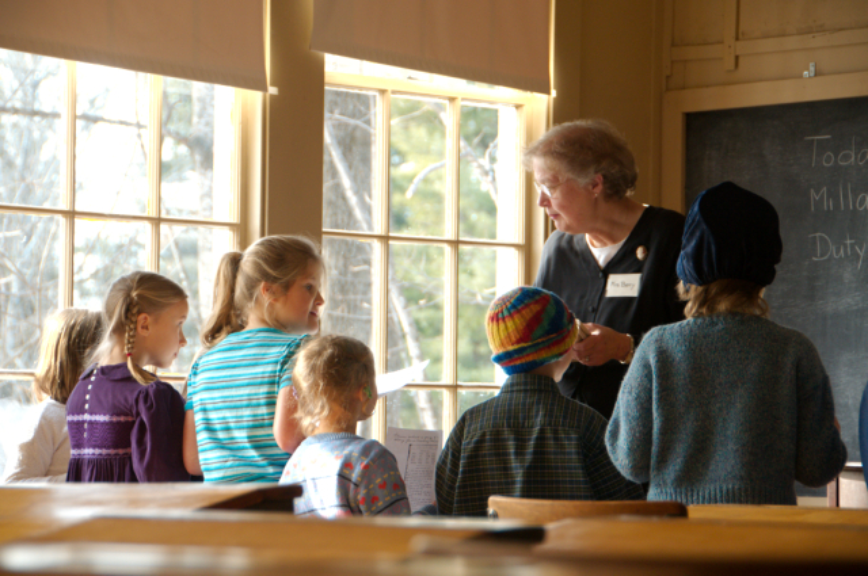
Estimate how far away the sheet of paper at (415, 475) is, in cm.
500.4
